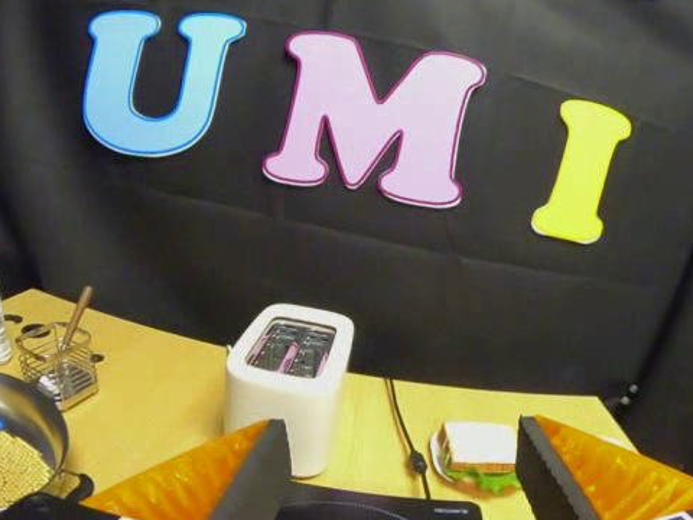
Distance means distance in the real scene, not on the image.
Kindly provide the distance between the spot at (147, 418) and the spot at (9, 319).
Approximately 0.425 m

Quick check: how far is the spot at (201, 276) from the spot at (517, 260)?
Approximately 0.627 m

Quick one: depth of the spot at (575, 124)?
Approximately 0.802 m

